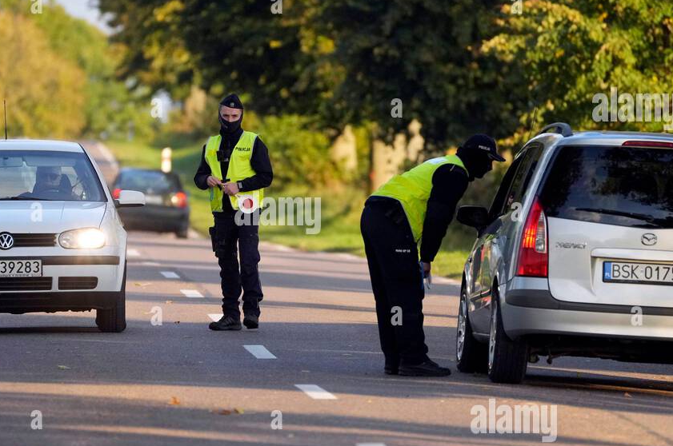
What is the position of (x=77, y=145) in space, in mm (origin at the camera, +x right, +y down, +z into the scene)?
(-2365, -705, 18231)

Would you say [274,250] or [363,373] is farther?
[274,250]

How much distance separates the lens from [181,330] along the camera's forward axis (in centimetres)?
1738

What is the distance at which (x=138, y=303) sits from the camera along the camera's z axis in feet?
68.2

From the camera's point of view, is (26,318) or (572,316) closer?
(572,316)

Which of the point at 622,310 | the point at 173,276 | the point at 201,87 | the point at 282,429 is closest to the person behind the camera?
the point at 282,429

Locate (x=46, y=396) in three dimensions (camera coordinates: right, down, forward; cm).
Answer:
(-175, 105, 1204)

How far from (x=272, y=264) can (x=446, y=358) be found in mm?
15003

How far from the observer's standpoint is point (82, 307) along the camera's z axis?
54.2ft

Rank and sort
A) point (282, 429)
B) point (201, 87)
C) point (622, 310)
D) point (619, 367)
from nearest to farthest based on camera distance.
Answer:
point (282, 429), point (622, 310), point (619, 367), point (201, 87)

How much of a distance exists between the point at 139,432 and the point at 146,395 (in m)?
1.68

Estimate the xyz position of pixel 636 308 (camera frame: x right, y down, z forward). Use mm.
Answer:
(1909, 543, 12805)

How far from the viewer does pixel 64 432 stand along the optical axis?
34.2 feet

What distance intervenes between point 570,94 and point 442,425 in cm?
1838

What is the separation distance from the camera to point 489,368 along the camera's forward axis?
14.0 m

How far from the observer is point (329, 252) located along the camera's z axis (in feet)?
123

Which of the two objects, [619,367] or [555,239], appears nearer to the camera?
[555,239]

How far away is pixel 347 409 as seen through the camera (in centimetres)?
1177

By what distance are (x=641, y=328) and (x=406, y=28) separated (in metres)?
27.0

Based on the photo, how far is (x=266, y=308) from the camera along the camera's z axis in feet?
67.8

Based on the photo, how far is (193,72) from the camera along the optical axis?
60.3 meters

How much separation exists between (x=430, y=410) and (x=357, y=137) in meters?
52.2

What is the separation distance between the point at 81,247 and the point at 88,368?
265 cm
